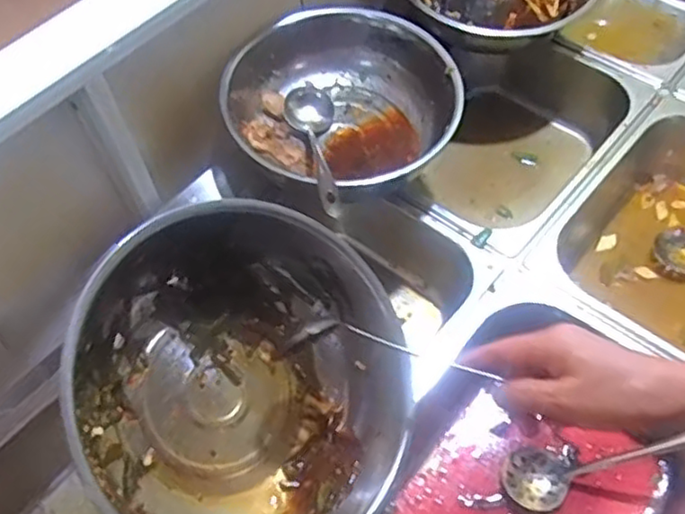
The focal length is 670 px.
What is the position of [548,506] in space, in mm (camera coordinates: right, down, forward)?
(198, 240, 644)

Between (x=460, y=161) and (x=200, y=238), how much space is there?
44.5 centimetres

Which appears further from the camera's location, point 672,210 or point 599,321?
point 672,210

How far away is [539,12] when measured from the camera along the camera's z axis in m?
0.897

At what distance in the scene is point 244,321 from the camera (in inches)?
21.95

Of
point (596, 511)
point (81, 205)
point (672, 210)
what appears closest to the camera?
point (596, 511)

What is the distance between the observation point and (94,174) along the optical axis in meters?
0.709

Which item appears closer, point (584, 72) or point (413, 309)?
point (413, 309)

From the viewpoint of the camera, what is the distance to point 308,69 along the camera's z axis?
82.8cm

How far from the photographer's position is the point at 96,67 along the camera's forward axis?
60.0cm

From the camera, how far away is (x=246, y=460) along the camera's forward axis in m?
0.528

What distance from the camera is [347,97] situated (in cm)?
83.3

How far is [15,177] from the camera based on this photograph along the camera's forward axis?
2.174ft

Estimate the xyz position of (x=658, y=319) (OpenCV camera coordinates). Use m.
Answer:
(0.350, 0.069, 0.743)

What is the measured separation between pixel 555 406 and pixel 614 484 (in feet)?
0.954

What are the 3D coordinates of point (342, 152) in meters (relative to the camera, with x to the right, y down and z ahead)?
(0.001, -0.123, 0.788)

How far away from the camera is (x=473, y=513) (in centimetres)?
65.2

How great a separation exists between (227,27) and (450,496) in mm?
551

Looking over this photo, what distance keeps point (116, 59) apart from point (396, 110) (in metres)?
0.342

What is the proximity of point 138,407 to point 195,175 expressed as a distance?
0.365 metres

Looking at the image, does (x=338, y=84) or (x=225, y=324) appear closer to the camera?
(x=225, y=324)

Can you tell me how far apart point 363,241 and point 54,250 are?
1.151 feet

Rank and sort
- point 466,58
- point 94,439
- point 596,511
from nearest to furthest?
point 94,439
point 596,511
point 466,58
